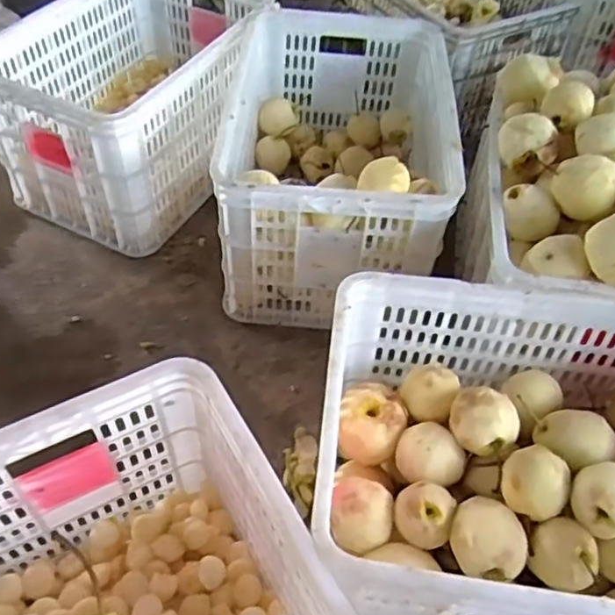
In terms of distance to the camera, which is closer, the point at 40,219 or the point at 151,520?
the point at 151,520

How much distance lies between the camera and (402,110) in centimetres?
129.4

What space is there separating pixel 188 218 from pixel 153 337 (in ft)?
1.030

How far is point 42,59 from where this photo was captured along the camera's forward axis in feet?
3.885

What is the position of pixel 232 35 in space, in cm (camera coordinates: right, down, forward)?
(-13.2, -48.2, 110.9)

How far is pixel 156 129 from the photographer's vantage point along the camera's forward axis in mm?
1047

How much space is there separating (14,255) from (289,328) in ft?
1.684

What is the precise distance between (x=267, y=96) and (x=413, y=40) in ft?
0.993

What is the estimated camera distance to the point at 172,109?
3.500 feet

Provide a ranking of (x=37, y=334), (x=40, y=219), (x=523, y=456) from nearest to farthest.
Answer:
(x=523, y=456), (x=37, y=334), (x=40, y=219)

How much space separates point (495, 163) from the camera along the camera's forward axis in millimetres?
918

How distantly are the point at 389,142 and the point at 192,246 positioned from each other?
0.450 metres

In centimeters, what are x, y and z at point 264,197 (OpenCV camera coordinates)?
(-6.0, -15.3, 87.9)

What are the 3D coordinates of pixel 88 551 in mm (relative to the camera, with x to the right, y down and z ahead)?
(-268, 297, 776)

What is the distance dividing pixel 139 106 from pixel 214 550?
0.666 meters

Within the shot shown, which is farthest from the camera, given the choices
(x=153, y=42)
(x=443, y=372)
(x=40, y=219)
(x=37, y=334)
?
(x=153, y=42)

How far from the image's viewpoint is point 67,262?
43.95 inches

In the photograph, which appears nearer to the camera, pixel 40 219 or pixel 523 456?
pixel 523 456

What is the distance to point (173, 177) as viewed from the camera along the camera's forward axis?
1.148 m

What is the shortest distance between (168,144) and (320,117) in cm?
35.2

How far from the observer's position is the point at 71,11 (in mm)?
1223

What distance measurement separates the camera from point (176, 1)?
1.355 meters

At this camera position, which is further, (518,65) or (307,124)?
(307,124)
